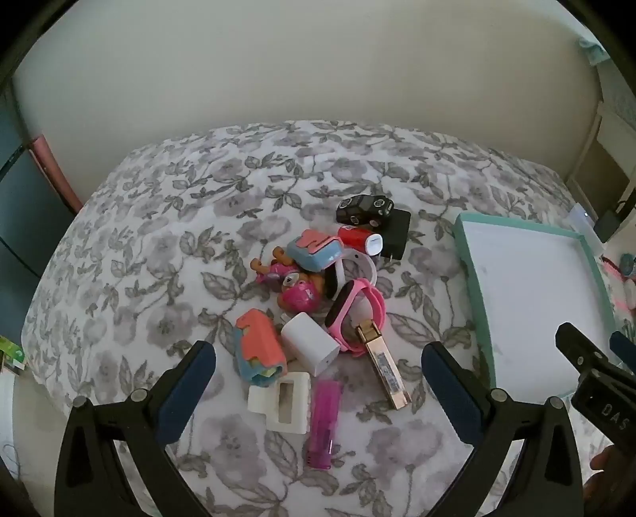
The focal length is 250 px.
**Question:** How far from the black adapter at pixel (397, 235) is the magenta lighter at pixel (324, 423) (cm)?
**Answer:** 19.8 cm

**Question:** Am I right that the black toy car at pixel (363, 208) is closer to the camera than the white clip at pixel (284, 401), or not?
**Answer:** No

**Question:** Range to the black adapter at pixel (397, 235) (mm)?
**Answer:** 250 mm

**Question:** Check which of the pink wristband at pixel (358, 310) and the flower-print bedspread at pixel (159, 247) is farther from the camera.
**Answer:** The flower-print bedspread

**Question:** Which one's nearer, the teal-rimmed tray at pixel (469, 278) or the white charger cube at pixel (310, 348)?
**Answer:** The white charger cube

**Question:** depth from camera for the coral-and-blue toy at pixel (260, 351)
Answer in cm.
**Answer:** 18.5 cm

